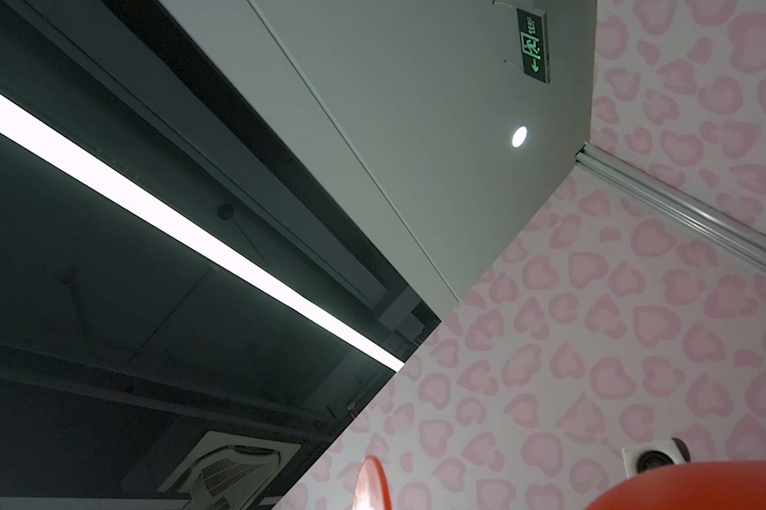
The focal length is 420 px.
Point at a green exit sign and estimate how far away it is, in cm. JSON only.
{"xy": [533, 24], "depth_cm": 179.0}
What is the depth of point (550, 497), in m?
0.72
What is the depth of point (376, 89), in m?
1.79
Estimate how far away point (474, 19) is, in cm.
187.9
